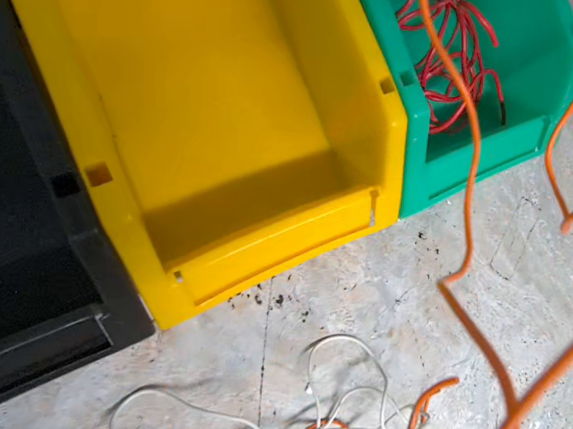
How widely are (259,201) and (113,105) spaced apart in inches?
3.06

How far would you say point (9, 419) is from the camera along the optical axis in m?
0.253

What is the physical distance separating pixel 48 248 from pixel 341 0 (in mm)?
164

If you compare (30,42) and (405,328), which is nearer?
(30,42)

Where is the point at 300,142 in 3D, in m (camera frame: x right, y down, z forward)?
(0.010, -0.037, 0.282)

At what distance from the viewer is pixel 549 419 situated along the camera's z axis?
29.5 centimetres

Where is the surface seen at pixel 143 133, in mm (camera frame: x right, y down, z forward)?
(-63, -37, 270)

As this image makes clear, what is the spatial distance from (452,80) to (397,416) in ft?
0.629

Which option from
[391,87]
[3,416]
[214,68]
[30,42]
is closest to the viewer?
[30,42]

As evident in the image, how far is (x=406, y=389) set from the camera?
28.1cm

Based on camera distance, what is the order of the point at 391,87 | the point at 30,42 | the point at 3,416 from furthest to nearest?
the point at 3,416
the point at 391,87
the point at 30,42

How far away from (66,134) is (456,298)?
8.37 inches

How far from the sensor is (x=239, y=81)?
28.1 cm

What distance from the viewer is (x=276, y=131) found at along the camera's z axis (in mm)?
281

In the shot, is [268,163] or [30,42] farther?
[268,163]

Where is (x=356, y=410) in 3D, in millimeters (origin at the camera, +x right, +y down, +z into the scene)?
(40, 101, 275)

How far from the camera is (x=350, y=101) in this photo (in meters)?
0.241

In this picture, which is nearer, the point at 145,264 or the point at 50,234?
the point at 145,264

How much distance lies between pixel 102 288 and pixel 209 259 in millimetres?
39

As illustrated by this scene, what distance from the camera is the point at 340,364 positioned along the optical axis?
27.7 cm

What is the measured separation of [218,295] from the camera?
0.776ft

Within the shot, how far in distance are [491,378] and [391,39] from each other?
0.203 metres

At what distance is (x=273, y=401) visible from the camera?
26.9 centimetres
